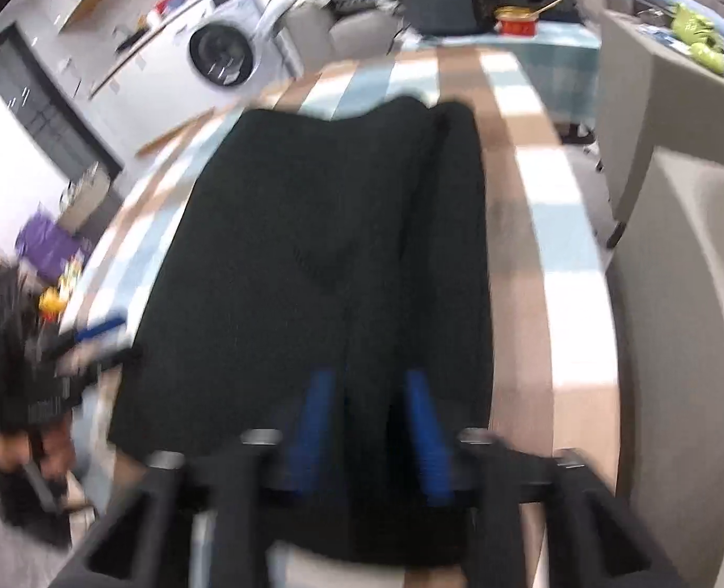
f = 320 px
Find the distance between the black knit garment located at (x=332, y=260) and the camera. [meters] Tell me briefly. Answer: The camera is separated from the black knit garment located at (x=332, y=260) by 0.204 meters.
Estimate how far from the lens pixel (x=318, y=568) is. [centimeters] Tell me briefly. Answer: Pixel (x=318, y=568) is at a depth of 12.2 centimeters.
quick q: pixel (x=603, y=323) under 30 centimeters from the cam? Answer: yes
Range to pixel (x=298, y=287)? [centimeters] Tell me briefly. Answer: Relative to the camera, pixel (x=298, y=287) sits at a depth of 20.1 centimeters.
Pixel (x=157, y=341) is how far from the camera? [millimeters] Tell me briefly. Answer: Along the camera's viewing axis, pixel (x=157, y=341) is 215 millimeters out.
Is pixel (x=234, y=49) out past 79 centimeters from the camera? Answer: yes
